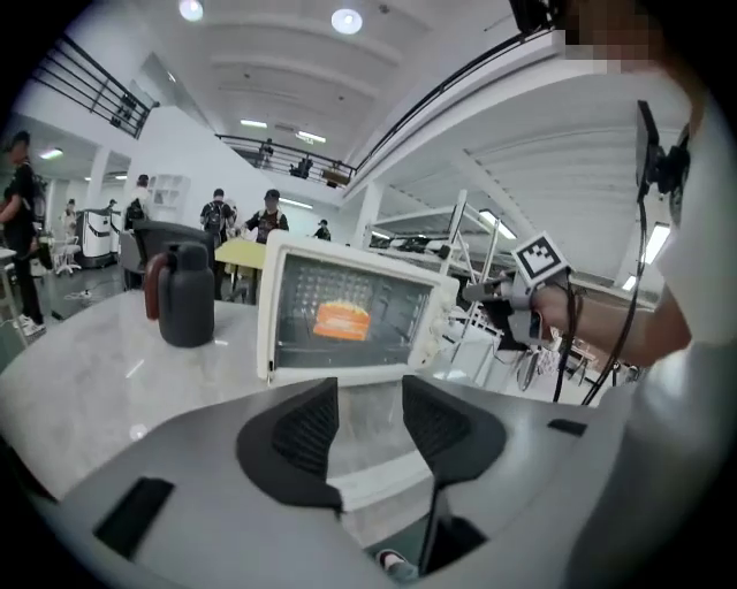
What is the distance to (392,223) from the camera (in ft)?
7.565

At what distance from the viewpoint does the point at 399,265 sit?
0.317 meters

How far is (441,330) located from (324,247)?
33.3cm

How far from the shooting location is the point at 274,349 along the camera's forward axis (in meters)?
0.273

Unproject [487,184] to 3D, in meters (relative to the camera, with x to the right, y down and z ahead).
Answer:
(1.678, -1.556, 1.937)

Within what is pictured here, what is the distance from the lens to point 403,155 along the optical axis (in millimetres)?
1830

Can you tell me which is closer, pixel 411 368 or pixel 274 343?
pixel 274 343

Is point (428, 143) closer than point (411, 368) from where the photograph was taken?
No

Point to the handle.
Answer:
(374, 474)

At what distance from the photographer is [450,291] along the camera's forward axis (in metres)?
0.399

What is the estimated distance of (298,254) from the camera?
24.6 cm

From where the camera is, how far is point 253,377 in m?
0.286

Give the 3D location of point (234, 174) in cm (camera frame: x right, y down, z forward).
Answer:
(-272.7, -244.8, 259.0)

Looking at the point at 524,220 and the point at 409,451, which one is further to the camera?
the point at 524,220

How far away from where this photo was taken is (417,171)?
2498 mm

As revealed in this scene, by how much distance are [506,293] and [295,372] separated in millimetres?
401

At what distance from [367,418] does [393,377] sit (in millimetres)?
129

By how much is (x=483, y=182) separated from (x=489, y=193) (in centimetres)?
23.0
